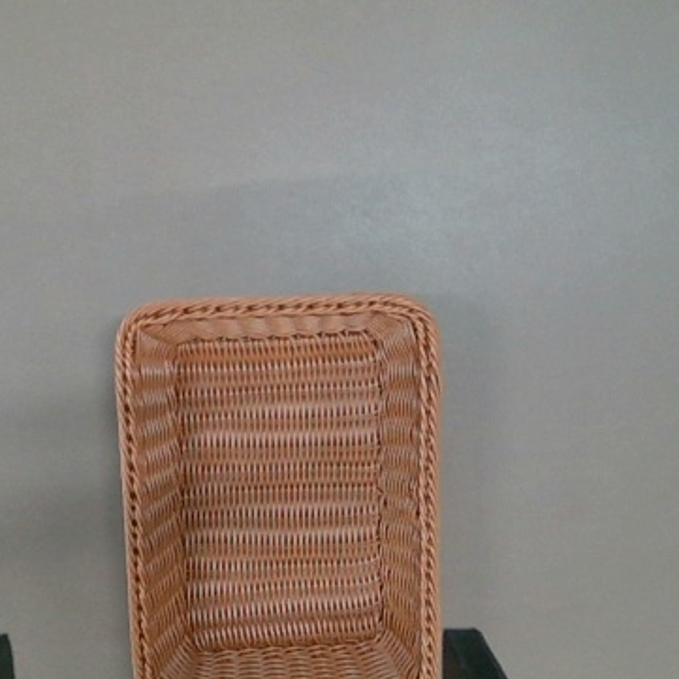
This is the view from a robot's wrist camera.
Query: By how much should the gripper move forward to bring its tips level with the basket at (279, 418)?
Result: That'd be 445 mm.
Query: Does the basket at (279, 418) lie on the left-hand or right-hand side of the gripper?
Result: Right, that's it.
